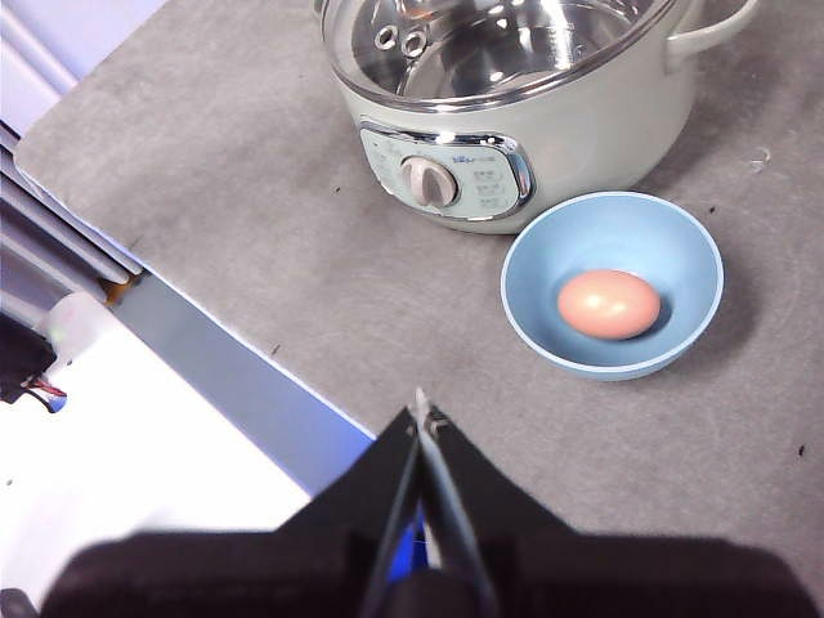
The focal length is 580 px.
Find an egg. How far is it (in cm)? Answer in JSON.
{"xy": [605, 303], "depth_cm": 34.6}
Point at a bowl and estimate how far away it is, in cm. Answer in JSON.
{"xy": [639, 234], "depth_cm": 36.8}
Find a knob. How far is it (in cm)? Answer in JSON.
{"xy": [433, 187], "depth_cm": 36.4}
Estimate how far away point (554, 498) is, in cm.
33.6
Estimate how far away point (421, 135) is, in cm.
34.3
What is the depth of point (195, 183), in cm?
58.3
